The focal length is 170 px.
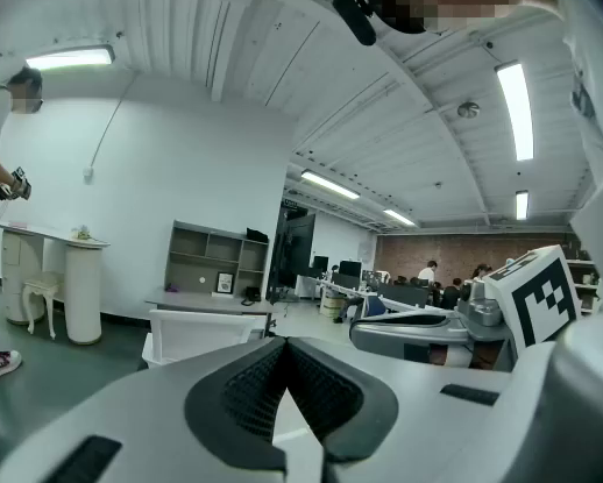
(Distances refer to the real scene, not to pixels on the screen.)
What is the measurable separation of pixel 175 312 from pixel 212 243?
1.042m

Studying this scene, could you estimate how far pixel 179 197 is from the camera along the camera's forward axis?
4.478ft

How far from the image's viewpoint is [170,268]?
1.314m

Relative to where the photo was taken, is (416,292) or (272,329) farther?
(272,329)

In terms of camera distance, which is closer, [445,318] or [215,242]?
[445,318]

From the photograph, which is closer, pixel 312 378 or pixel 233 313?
pixel 312 378

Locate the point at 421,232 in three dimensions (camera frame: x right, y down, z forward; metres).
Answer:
(3.689, -0.310, 4.853)

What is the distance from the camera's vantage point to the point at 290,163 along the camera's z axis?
9.236 ft

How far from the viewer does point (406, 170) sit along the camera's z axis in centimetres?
272.4

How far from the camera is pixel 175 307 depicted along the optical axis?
99.1 centimetres

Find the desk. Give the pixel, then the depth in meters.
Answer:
[204,300], 1.230 meters

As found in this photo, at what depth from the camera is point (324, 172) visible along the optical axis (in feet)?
10.275

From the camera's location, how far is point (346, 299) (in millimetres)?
3740

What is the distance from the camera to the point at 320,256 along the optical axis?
432.5 centimetres

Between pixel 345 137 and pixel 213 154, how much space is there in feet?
5.810

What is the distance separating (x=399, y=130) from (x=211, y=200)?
2.368m

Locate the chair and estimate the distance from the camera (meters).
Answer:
(199, 338), 0.636 meters

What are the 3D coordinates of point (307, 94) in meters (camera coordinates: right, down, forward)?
(0.094, -1.617, 1.626)

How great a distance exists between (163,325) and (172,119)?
6.151 feet
